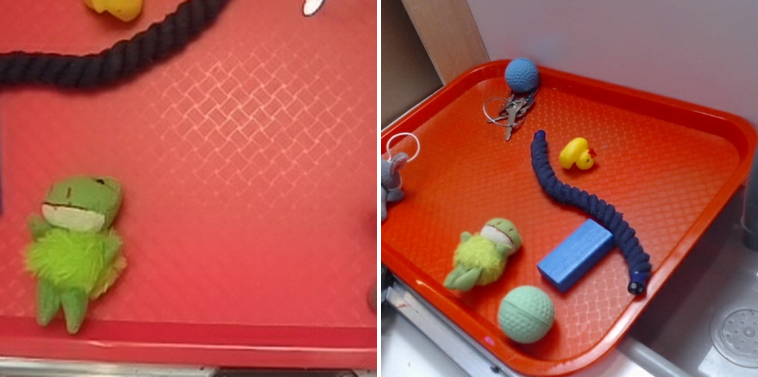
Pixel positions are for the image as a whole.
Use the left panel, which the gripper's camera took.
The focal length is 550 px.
Query: How far is pixel (10, 239) located from the plush toy at (78, 248)? In cm, please. Format: JSON
Result: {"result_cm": 5.1}
Query: camera to the plush toy at (78, 248) distance pls
In cm, please. Format: JSON
Result: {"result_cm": 26.7}
Query: Tell me the distance between pixel (20, 205) and pixel (304, 178). In cm, please. Format: JSON
Result: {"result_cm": 15.3}
Query: Tell me the distance from the viewpoint to pixel (108, 298). In cm, please. Format: JSON
Result: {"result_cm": 28.8}
